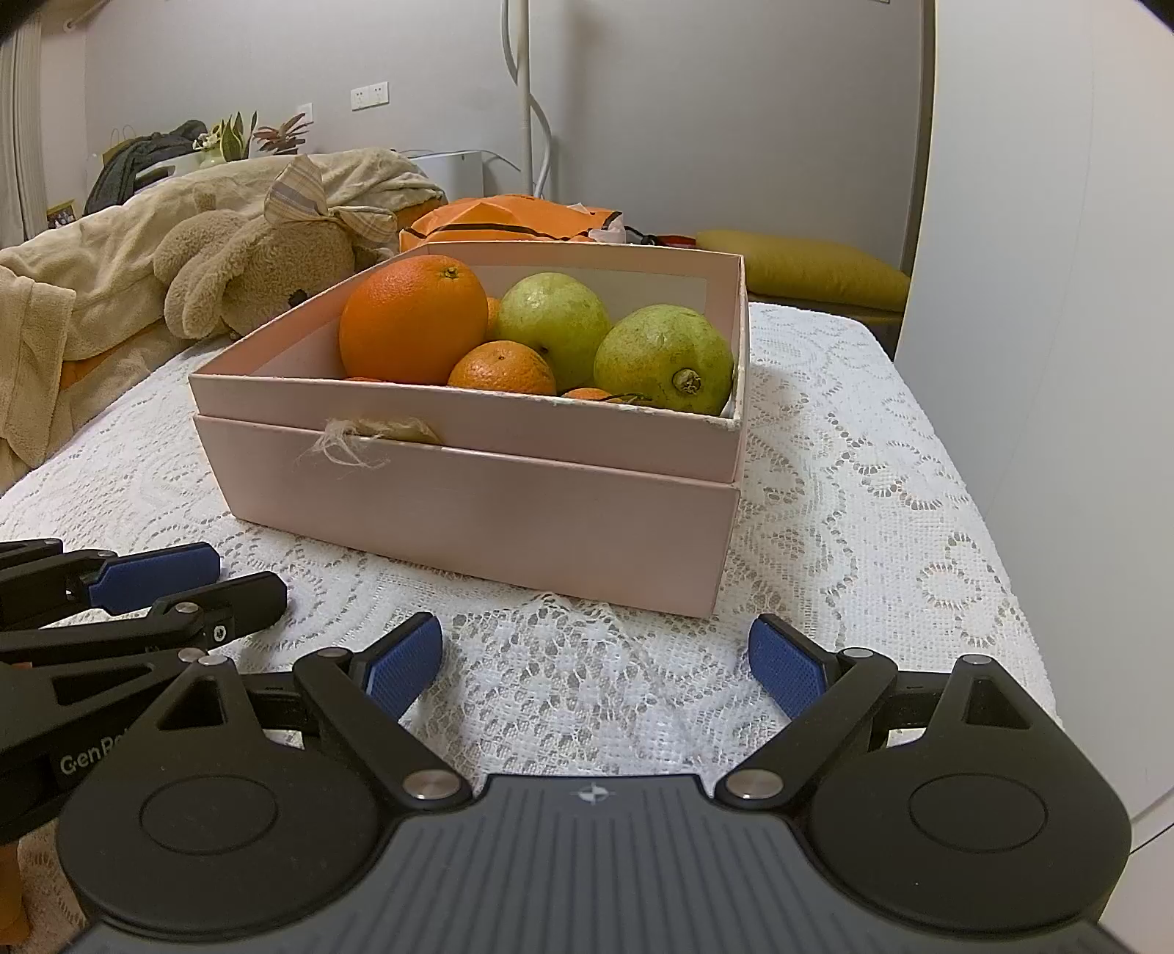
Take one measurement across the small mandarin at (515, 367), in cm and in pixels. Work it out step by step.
True size ~ 4.0 cm
Edge pixels: (458, 362), (551, 371)
Size in pixels = sqrt((551 - 458)**2 + (371 - 362)**2) = 93 px
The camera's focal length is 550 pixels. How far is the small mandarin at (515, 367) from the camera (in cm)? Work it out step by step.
Depth = focal length * true size / size in pixels = 550 * 4.0 / 93 = 23.7 cm
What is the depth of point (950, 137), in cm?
53.2
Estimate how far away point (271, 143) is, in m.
1.443
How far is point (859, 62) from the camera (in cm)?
119.4
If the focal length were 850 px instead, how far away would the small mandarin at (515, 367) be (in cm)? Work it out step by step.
Depth = focal length * true size / size in pixels = 850 * 4.0 / 93 = 36.6 cm
